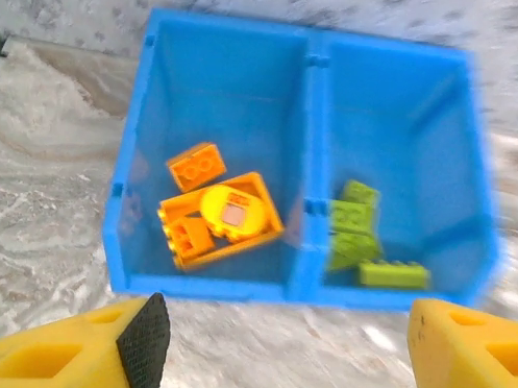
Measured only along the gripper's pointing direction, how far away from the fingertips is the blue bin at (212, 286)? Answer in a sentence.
The forward offset of the blue bin at (212, 286) from the gripper's fingertips along the gripper's axis is 190 mm.
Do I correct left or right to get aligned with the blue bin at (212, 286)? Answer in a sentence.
The lateral correction needed for the blue bin at (212, 286) is to the left.
